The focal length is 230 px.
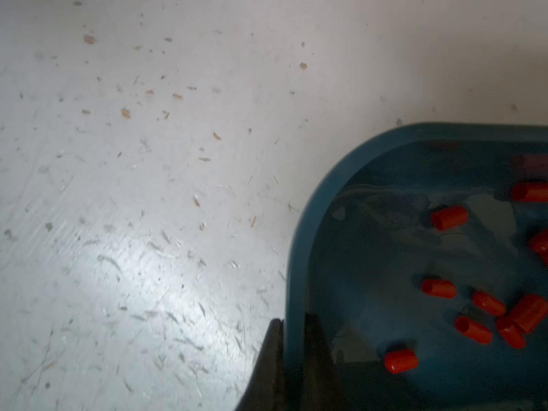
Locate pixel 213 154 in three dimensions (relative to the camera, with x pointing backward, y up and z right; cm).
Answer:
(-14.8, 3.0, -3.7)

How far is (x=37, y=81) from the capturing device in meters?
0.144

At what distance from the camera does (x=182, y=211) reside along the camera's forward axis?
14.9cm

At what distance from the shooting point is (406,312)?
0.466ft

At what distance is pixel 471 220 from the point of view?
137 millimetres

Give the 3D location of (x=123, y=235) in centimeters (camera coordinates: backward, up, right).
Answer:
(-15.0, -1.7, -9.3)

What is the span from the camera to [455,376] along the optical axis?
0.472 ft

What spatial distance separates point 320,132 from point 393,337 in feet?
0.429

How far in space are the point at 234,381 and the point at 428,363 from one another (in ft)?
0.416

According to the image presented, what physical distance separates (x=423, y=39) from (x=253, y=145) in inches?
5.20

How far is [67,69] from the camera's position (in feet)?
0.473

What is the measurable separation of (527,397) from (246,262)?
0.668 feet

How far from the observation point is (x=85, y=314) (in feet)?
0.497

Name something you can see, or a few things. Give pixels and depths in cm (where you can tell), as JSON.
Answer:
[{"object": "storage box", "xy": [314, 199]}, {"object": "screw protection sleeves", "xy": [528, 312], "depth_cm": 13.6}]

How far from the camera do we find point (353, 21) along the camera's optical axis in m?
0.146
